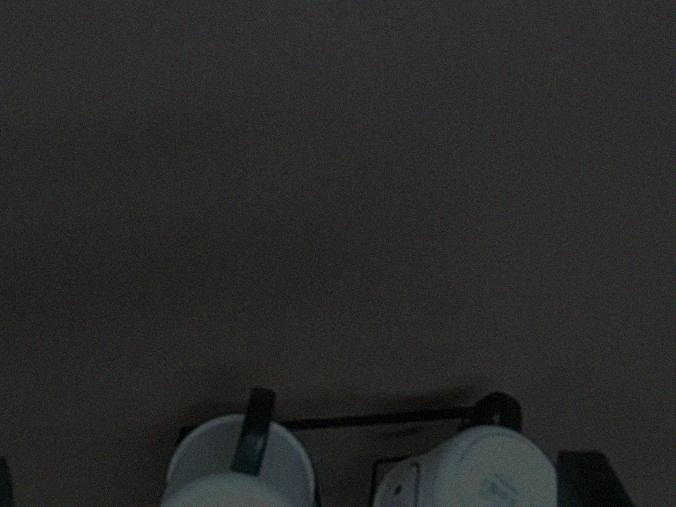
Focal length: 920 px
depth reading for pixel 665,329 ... 0.66 m
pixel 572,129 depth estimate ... 0.62 m
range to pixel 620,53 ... 0.60 m
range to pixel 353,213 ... 0.63 m
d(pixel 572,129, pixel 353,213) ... 0.16 m
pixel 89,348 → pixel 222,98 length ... 0.20 m
